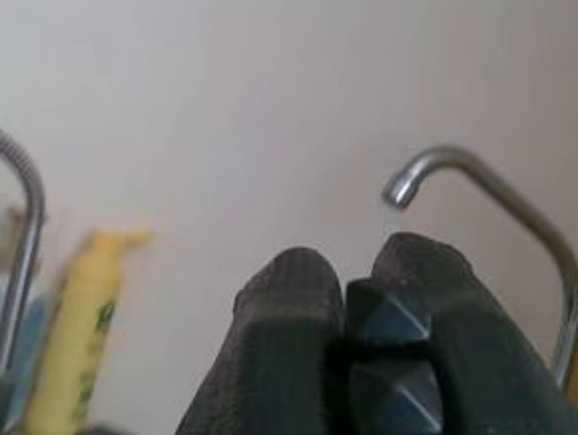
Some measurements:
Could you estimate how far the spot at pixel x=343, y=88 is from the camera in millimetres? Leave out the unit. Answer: 775
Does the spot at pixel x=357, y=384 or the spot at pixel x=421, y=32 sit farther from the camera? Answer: spot at pixel x=421, y=32
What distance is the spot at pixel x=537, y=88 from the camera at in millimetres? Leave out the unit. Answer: 791
